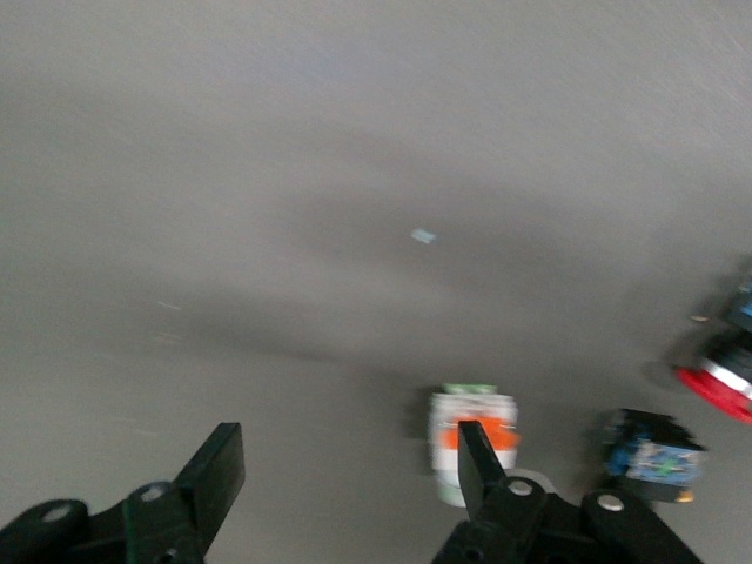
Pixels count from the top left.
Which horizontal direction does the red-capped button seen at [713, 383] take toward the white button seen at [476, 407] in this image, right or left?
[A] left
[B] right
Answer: [A] left
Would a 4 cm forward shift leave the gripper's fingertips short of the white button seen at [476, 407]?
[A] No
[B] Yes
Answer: [B] Yes
